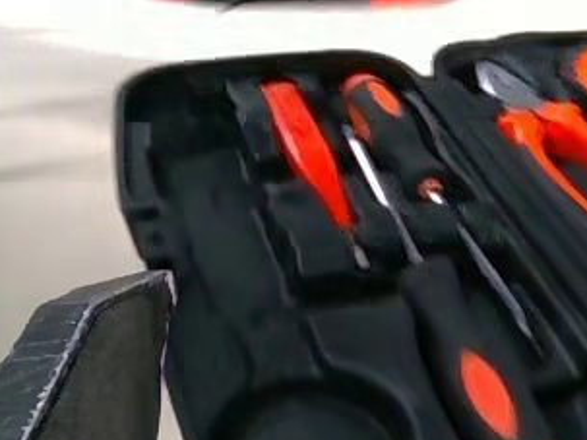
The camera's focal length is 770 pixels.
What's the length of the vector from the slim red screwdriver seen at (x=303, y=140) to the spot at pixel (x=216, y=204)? Around 47 mm, point to point.
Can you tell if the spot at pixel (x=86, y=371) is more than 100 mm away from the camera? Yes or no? no
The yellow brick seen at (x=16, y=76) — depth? This image doesn't seem to have a yellow brick in it.
